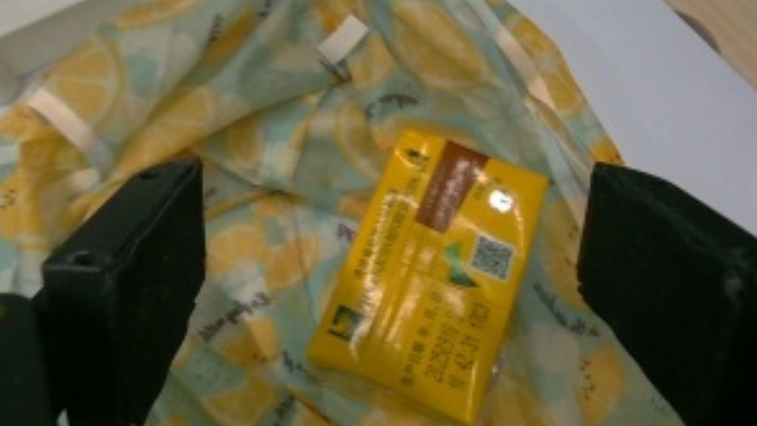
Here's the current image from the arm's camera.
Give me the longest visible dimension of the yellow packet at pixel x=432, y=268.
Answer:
I make the yellow packet at pixel x=432, y=268 about 6.1 cm.
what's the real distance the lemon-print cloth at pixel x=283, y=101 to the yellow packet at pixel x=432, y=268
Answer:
It's about 12.3 cm.
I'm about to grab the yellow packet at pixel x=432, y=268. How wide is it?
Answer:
I'd estimate 3.9 cm.
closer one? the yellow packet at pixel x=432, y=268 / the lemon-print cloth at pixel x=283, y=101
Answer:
The yellow packet sits closer.
